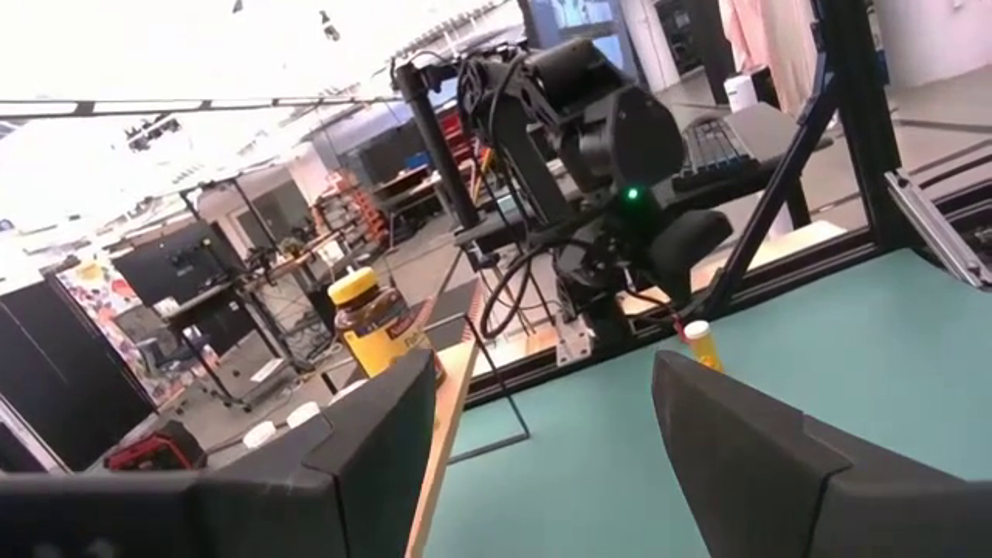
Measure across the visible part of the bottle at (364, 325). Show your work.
True size ≈ 6.9 cm
Edge pixels: (342, 339), (405, 302)
Size in the image = √((405 - 342)² + (339 - 302)²) = 73 px
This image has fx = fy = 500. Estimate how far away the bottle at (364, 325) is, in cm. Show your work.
Distance from the camera = focal length · true size / size in the image = 500 · 6.9 / 73 = 47.3 cm
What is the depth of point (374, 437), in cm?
6.8
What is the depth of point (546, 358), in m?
0.743
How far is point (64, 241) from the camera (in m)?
3.877
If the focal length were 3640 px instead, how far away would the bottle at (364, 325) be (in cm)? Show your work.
Distance from the camera = focal length · true size / size in the image = 3640 · 6.9 / 73 = 344.1 cm
